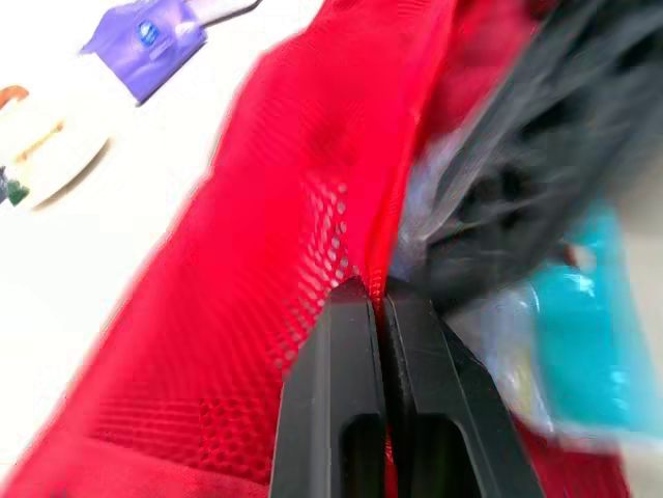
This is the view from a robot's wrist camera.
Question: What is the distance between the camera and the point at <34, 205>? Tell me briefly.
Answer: The point at <34, 205> sits about 33.0 cm away.

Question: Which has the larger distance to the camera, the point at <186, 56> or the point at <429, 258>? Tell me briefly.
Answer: The farther one is the point at <186, 56>.

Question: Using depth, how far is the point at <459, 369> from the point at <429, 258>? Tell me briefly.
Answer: I get 2.6 cm.

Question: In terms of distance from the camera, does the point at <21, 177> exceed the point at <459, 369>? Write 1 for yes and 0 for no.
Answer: 1

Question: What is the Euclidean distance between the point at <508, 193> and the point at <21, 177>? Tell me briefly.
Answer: My estimate is 41.3 cm.

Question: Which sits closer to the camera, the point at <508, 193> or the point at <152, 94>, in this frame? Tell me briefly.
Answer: The point at <508, 193> is in front.

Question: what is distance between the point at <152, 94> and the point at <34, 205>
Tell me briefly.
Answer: 14.9 cm or so.

